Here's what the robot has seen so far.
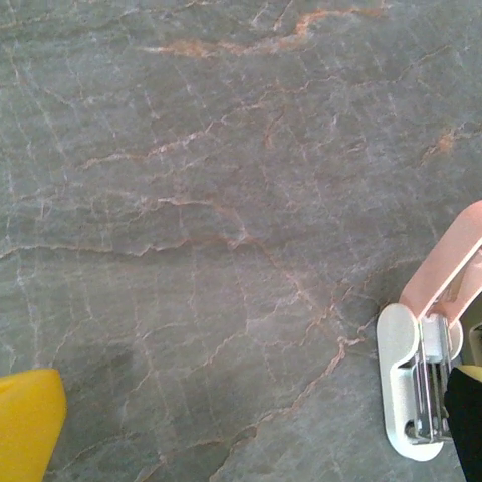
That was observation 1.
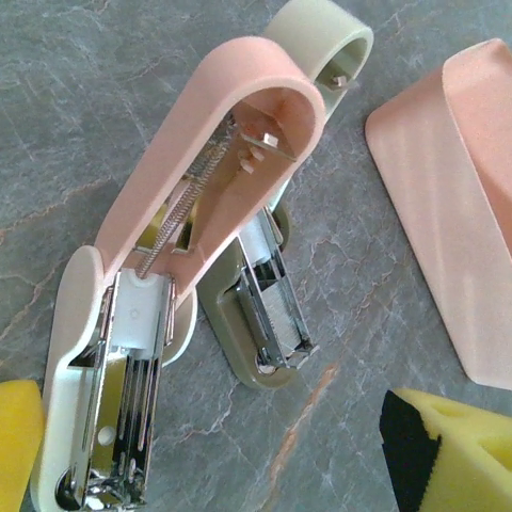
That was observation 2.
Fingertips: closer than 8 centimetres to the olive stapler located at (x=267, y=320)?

Yes.

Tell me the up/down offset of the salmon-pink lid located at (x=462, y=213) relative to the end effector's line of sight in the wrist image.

0.6 centimetres up.

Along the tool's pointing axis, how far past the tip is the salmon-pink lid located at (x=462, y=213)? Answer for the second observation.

11.6 centimetres.

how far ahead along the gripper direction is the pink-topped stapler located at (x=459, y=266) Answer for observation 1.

6.3 centimetres.

